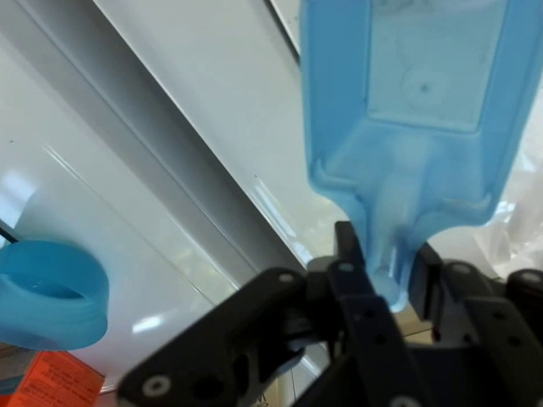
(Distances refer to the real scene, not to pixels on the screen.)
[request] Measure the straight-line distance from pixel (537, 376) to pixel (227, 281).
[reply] Roughly 13.4 in in a straight line.
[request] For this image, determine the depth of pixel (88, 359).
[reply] 20.2 in, roughly.
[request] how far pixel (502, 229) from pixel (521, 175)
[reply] 2.2 in or so.
